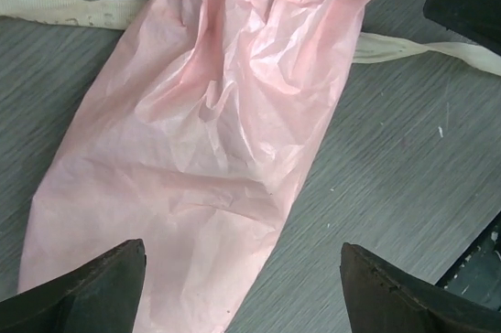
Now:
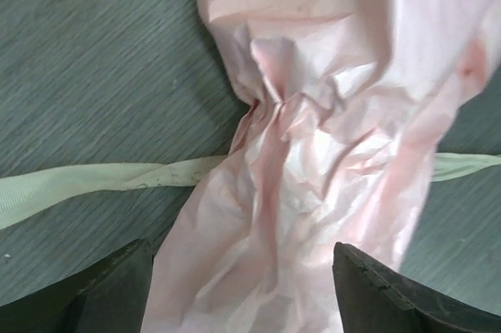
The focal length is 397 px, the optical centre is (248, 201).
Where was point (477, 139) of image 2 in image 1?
[397, 29]
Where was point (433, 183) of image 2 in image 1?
[358, 62]
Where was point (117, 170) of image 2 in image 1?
[44, 1]
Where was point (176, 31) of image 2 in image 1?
out of view
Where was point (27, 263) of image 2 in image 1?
out of view
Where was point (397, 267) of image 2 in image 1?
[329, 113]
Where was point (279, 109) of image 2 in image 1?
out of view
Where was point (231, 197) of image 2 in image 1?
[175, 18]
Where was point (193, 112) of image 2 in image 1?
out of view
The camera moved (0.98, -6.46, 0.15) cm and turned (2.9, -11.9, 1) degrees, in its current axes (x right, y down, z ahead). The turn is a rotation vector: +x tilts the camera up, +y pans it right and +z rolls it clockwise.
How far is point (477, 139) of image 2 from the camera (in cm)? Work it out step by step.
Match in image 1: (397, 29)
Lens distortion: small
Corrected for the turn = (397, 29) rotated by (-2.9, 11.9, -1) degrees = (493, 32)
Disparity in y = 32 - 139 = -107 px
Pixels from centre = 32 - 201 = -169 px
Depth = (focal length * move down - pixels from centre * move ahead) / disparity = (397 * (-6.46) - (-169) * 0.15) / (-107) = (-2564.62 - (-25.35)) / (-107) = -2539.27 / (-107) = 23.7 cm
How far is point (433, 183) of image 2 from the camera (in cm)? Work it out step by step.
Match in image 1: (358, 62)
Lens distortion: small
Corrected for the turn = (358, 62) rotated by (-2.9, 11.9, -1) degrees = (448, 71)
Disparity in y = 71 - 183 = -112 px
Pixels from centre = 71 - 201 = -130 px
Depth = (focal length * move down - pixels from centre * move ahead) / disparity = (397 * (-6.46) - (-130) * 0.15) / (-112) = (-2564.62 - (-19.5)) / (-112) = -2545.12 / (-112) = 22.7 cm
